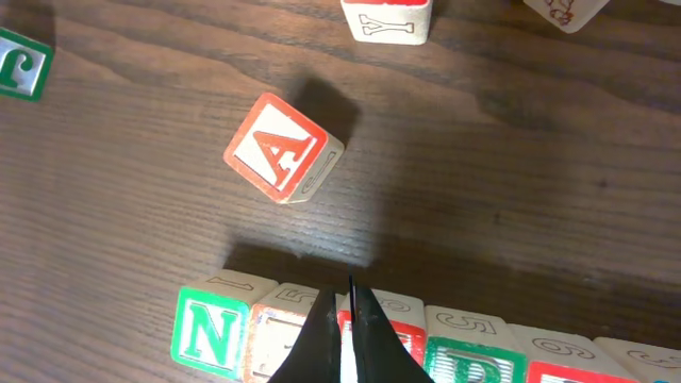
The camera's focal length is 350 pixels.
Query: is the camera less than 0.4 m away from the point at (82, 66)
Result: Yes.
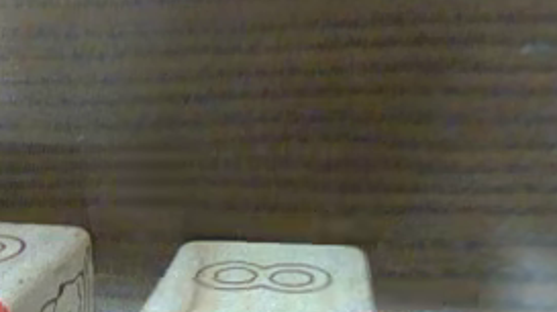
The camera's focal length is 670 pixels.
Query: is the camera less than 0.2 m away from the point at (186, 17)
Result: Yes.
